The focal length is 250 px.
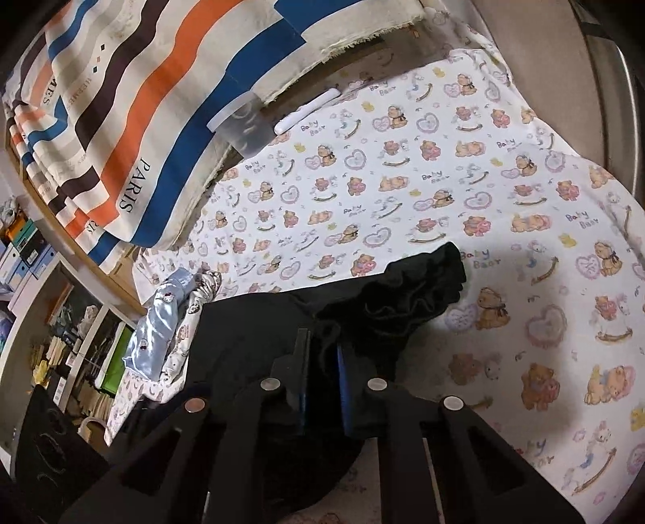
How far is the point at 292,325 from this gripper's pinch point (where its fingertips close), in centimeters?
12.7

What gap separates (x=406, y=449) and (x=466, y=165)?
0.353 metres

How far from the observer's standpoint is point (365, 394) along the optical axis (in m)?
0.074

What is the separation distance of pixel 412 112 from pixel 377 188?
136 millimetres

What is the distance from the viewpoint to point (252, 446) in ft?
0.165

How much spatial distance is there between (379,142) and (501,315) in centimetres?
30.3

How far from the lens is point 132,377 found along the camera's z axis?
1.551 feet

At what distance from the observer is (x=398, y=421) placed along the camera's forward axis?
60 mm

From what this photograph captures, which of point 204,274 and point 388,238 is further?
point 204,274

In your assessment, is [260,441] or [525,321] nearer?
[260,441]

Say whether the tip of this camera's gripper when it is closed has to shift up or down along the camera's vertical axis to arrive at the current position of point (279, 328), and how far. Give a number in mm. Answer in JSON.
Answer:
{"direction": "down", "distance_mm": 24}

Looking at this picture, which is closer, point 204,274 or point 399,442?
point 399,442

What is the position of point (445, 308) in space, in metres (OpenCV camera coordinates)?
(0.098, 0.029, 0.180)

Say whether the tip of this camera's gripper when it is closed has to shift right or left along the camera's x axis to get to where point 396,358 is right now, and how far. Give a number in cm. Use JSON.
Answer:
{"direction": "right", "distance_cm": 5.2}

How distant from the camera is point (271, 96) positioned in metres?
0.342

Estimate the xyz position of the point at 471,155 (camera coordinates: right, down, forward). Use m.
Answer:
(0.211, -0.166, 0.278)

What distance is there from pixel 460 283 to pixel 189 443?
20.4 cm

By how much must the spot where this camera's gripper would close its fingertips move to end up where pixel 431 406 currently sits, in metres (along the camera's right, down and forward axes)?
(0.035, 0.008, -0.061)

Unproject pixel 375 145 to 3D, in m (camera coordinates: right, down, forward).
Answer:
(0.081, -0.197, 0.342)

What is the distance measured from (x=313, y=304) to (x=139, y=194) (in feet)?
1.547

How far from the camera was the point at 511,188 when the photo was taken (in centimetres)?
21.4

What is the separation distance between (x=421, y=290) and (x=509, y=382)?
96 mm

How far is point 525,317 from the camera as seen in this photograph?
0.441 ft

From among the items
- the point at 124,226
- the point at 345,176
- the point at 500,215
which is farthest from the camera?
the point at 124,226

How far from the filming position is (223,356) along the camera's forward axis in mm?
281

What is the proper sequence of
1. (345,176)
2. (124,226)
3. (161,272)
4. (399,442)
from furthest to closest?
1. (161,272)
2. (124,226)
3. (345,176)
4. (399,442)

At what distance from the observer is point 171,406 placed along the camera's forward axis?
0.387 ft
